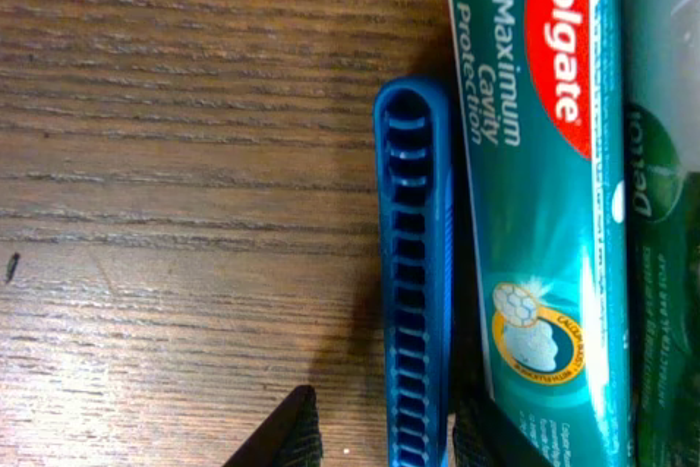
sideways + vertical offset from gripper axis to the green tube at (533, 25)
Round it. Don't use digits.
right: one inch; up: three inches

I'd like the distance from the camera to the green tube at (533, 25). Round it. Don't use digits.
two inches

